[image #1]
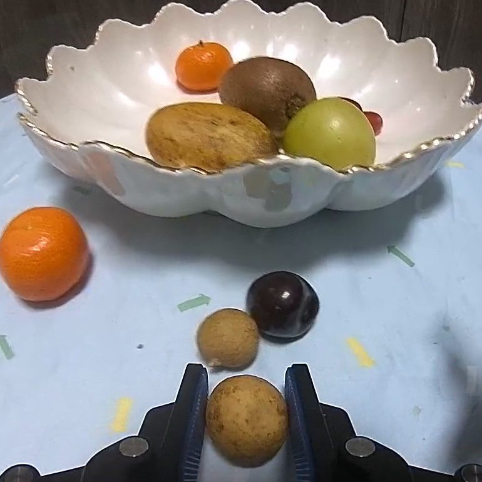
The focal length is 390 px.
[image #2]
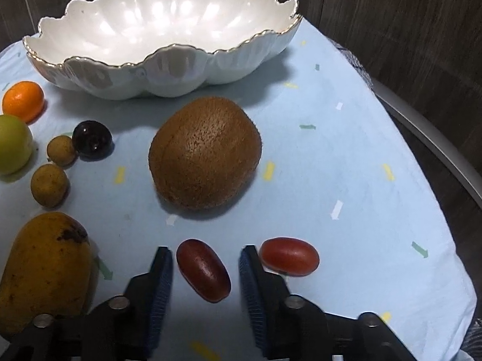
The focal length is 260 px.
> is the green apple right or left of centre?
left
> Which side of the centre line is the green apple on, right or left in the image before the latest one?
right
